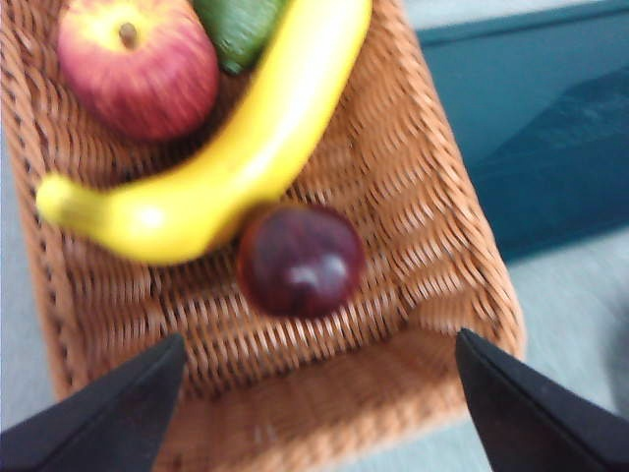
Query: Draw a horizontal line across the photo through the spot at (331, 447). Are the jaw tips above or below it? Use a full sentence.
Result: In the photo, the jaw tips are above the spot at (331, 447).
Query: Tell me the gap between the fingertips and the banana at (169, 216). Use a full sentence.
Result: The gap between the jaw tips and the banana is about 4.0 in.
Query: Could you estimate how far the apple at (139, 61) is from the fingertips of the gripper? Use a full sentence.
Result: The gap between the jaw tips and the apple at (139, 61) is about 5.9 in.
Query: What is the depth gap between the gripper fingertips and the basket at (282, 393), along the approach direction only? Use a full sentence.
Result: In the pointing direction, the distance still to close between the jaws and the basket is 2.8 in.
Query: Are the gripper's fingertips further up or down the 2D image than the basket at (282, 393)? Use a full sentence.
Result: In the 2D image, the gripper's fingertips appear further up.
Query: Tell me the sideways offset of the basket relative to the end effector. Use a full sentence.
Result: The left/right displacement of the basket relative to the tool tip is 0.8 in to the left.
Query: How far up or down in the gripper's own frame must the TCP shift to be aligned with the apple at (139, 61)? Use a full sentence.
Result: The up/down offset of the apple at (139, 61) from the tool axis, in the gripper's own frame, is 2.9 in up.
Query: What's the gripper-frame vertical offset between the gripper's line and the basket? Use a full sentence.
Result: In the wrist camera image, the vertical offset of the basket from the gripper's pointing line is 3.0 in down.
